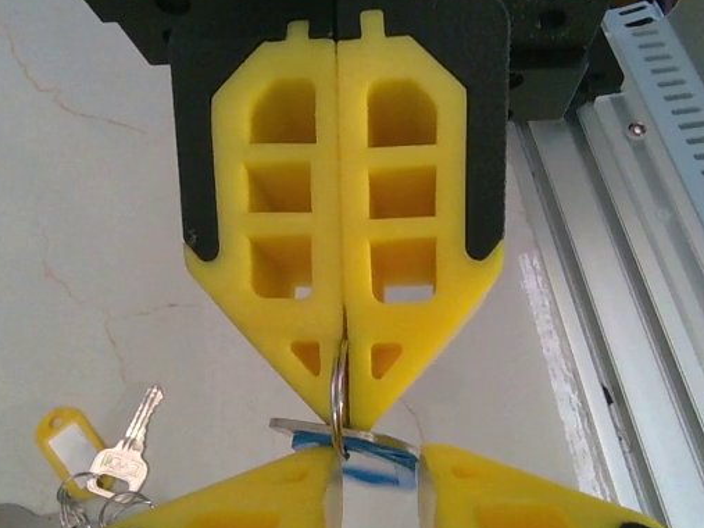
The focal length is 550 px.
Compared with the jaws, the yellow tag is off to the left.
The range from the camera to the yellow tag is 0.26 m.
